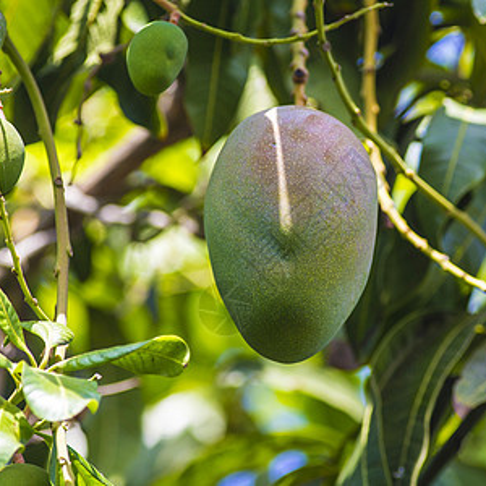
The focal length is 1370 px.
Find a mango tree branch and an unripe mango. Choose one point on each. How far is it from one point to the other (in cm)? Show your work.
Mango tree branch: at (55, 180), depth ≈ 59.9 cm
Unripe mango: at (292, 227), depth ≈ 56.9 cm
Gap in the image plane ≈ 10.5 cm
Depth gap = 59.9 − 56.9 = 3.0 cm
Distance = √(gap in the image plane² + depth gap²) = √(10.5² + 3.0²) = 10.9 cm
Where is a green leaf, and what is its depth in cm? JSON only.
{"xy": [456, 156], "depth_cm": 77.2}
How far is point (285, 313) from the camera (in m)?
0.568
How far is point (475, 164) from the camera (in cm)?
77.1
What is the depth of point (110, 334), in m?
1.013
